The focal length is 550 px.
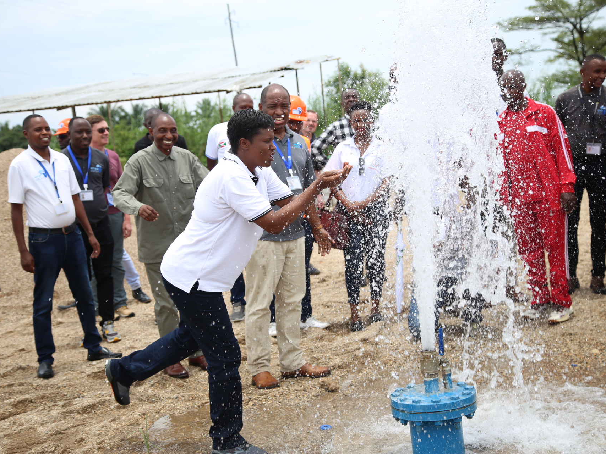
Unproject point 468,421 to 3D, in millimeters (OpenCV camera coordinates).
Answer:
(1027, 1208, 3385)

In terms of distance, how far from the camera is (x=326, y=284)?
7.60 metres

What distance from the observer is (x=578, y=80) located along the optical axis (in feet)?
73.5

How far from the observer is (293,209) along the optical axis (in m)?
3.05

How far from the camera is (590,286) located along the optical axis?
5.95m

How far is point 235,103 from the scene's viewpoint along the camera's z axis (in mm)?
6019

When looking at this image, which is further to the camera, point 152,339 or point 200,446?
point 152,339

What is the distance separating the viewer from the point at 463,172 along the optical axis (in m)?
4.19

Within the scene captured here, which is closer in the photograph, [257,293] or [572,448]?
[572,448]

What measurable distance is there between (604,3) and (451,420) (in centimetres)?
2323

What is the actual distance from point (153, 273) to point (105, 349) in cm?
118

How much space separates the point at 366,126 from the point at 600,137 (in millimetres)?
2596

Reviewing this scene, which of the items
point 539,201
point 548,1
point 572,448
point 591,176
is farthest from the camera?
point 548,1

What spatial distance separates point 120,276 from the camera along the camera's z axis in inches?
271

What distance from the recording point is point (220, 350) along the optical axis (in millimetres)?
3087

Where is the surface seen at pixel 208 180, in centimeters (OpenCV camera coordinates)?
(-54, -27, 311)

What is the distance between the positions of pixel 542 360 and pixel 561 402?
0.71 meters

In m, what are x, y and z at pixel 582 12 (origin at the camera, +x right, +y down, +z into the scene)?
(10.69, -8.21, 20.85)

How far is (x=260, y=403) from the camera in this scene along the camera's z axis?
3956 mm

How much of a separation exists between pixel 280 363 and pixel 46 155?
112 inches

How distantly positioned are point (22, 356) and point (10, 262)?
15.8 ft

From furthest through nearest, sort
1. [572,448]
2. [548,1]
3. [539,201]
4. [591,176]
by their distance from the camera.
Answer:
[548,1]
[591,176]
[539,201]
[572,448]

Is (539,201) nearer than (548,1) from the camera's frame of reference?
Yes
